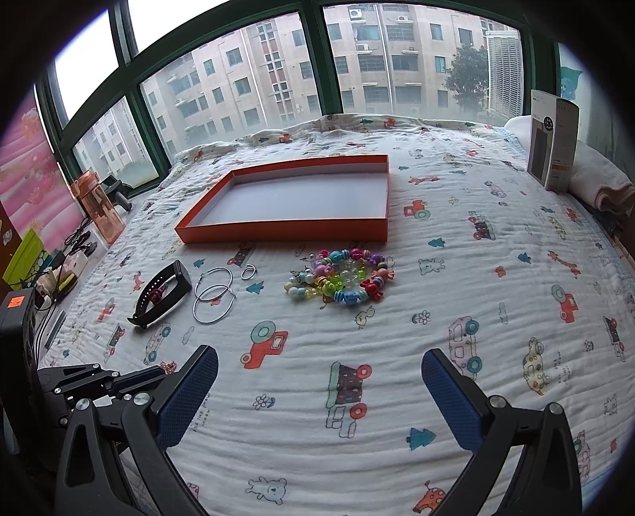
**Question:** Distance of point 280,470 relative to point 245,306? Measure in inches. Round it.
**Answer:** I'd say 6in.

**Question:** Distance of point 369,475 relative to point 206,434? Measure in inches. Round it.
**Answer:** I'd say 5in.

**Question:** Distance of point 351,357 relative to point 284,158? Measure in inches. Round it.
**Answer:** I'd say 18in.

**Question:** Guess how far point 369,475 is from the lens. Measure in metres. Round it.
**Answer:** The camera is 0.11m from point 369,475.

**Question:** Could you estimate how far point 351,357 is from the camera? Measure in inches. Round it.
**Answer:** Depth: 7in.

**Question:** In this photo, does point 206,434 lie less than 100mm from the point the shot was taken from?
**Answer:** Nope

